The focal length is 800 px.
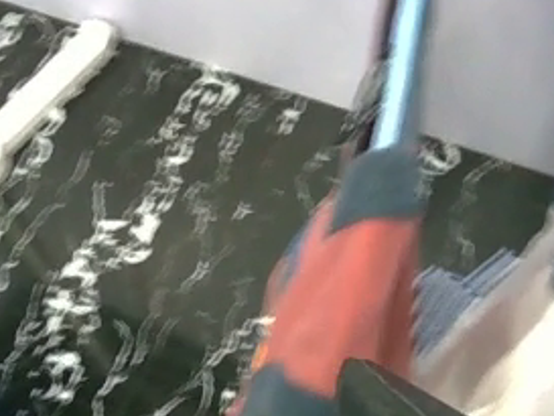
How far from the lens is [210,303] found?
64.8cm

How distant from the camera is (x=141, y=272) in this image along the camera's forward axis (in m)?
0.66

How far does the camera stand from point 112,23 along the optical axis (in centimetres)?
78.4

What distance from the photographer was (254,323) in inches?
25.09

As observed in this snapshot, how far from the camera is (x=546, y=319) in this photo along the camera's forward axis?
0.593 ft

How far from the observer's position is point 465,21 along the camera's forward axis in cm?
59.7

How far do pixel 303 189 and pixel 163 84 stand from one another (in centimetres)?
17.9

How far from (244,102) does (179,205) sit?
0.12 meters

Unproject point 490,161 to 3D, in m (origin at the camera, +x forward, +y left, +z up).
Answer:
(0.706, -0.174, 0.037)

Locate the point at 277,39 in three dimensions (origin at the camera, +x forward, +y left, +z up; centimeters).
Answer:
(70.0, 0.3, 14.3)

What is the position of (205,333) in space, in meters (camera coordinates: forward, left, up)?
(0.634, 0.058, -0.101)

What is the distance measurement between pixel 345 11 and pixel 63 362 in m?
0.35

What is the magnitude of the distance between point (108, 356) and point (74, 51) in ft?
1.03

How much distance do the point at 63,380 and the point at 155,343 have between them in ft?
0.26

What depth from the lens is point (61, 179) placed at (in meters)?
0.72

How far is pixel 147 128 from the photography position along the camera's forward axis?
2.428 ft

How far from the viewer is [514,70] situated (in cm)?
61.6

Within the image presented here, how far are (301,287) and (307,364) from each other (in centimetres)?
2.0
